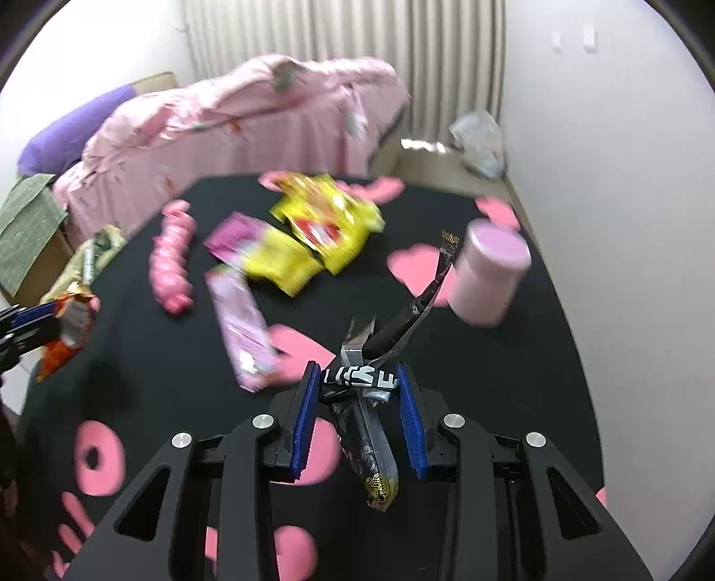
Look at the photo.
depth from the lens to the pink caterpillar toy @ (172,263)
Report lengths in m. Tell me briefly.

The pink caterpillar toy @ (172,263) sits 0.215 m from the camera.

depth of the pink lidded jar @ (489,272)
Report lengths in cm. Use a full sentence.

The pink lidded jar @ (489,272) is at a depth of 17.7 cm.

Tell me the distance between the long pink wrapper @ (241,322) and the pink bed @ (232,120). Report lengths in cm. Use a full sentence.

The 3D distance between the long pink wrapper @ (241,322) and the pink bed @ (232,120) comes to 51.6 cm.

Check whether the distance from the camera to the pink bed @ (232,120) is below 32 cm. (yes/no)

No

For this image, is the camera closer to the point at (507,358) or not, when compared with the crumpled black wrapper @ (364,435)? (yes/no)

No

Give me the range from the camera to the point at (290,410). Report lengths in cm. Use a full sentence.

Along the camera's viewing axis, the point at (290,410) is 8.4 cm out.

